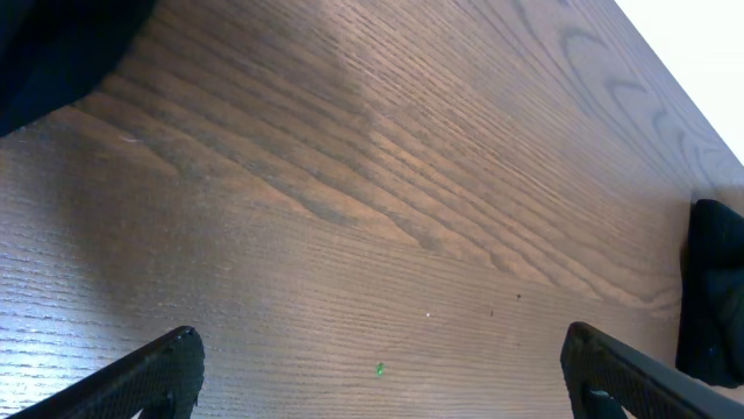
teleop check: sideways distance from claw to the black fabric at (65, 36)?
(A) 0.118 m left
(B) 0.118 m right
A
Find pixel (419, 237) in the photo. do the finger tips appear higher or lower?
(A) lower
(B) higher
A
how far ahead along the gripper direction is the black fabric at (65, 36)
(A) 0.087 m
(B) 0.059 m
A
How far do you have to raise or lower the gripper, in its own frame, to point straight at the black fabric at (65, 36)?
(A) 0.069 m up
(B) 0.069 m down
A
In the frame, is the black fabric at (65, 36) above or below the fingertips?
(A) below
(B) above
B
